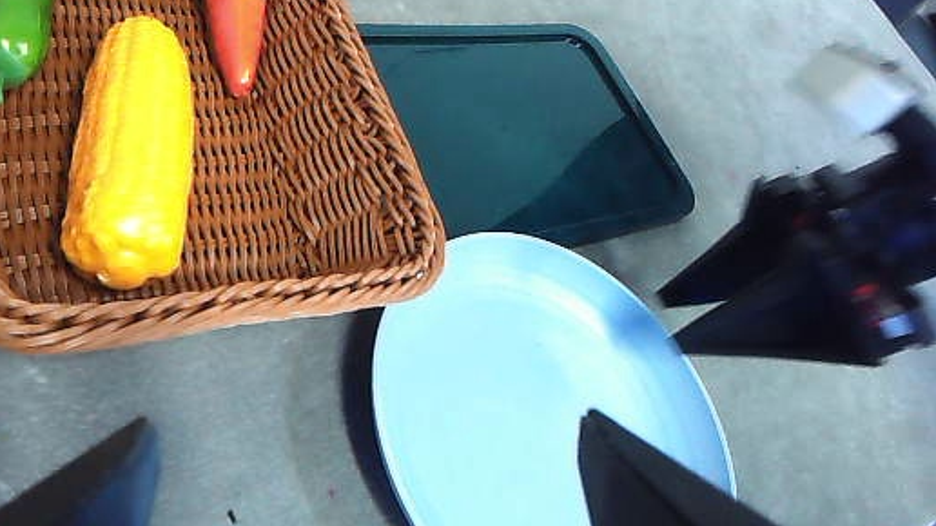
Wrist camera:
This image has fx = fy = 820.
<question>how much do we shift the wrist sideways to center the fingers on the basket at pixel (323, 191)
Report lengths in cm.</question>
<answer>left 2.3</answer>
